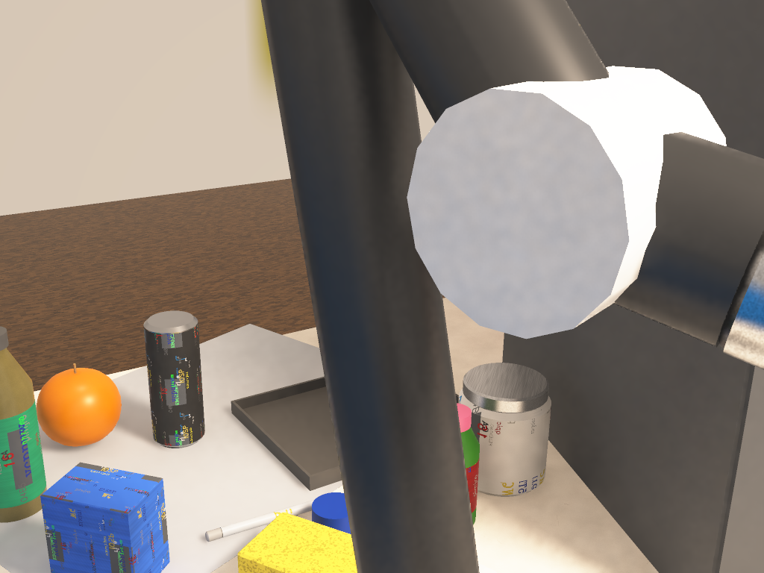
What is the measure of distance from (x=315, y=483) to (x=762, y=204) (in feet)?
2.04

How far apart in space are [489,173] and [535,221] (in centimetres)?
2.3

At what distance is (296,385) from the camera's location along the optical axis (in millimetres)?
1015

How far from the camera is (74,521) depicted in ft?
2.24

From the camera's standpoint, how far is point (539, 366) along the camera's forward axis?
94.4 centimetres

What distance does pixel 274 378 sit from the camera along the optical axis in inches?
41.87

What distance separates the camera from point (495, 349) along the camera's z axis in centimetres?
115.2

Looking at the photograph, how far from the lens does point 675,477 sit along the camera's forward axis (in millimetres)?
698

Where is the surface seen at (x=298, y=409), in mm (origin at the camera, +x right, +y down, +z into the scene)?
(-93, 136, 986)

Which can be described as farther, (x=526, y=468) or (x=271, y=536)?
(x=526, y=468)

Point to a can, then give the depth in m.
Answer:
(174, 378), 0.878 m

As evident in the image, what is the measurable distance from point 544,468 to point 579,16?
0.42 metres

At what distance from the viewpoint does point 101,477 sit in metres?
0.71

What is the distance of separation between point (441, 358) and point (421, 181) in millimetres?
146

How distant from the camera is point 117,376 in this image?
106.4cm

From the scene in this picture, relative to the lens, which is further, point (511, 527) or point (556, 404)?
point (556, 404)

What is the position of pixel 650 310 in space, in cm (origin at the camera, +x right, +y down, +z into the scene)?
(9.4, 0.8, 31.1)

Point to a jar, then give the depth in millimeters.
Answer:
[509, 426], 802 millimeters

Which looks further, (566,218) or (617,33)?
(617,33)
